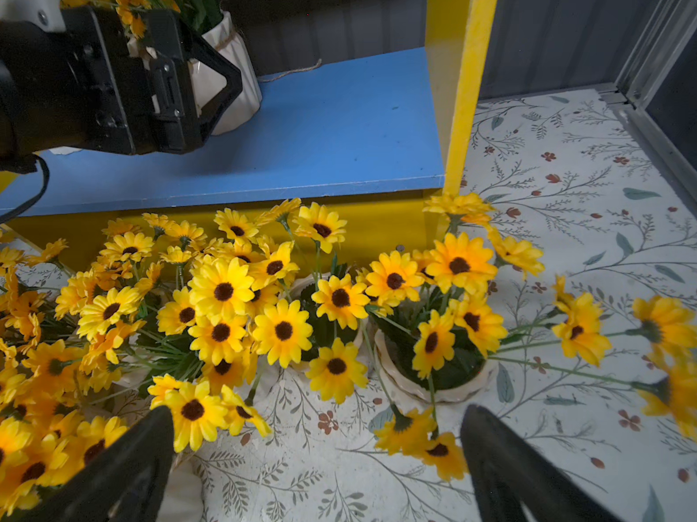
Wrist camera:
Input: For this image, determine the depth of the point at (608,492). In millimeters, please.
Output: 233 millimeters
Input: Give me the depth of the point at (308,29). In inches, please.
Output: 18 inches
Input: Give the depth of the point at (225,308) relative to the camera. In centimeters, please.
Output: 17 centimeters
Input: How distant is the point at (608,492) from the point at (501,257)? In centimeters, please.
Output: 19 centimeters
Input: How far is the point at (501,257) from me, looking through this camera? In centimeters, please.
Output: 17 centimeters
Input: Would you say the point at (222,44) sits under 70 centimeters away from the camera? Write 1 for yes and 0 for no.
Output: 1
